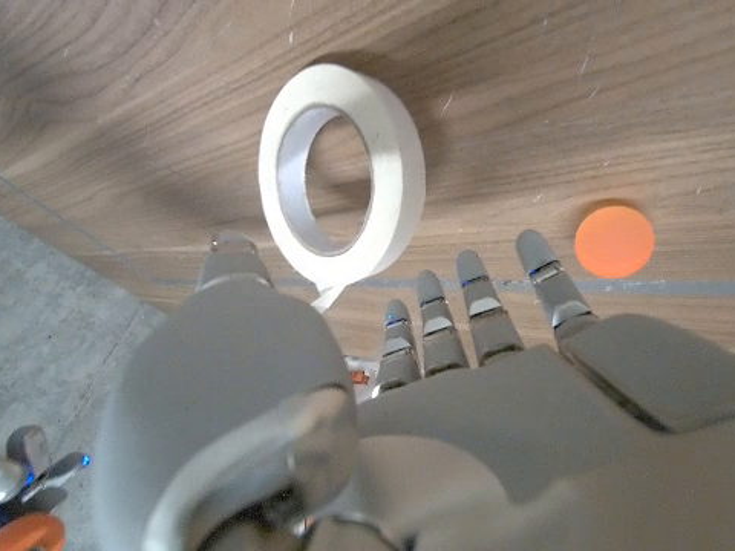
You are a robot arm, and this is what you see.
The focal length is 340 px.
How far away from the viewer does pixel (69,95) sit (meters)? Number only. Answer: 0.310
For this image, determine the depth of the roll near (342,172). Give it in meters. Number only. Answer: 0.275
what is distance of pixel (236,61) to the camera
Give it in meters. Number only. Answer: 0.227
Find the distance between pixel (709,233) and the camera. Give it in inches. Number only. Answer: 8.5
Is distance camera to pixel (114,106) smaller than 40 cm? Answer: yep
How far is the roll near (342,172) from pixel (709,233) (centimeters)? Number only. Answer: 24.9
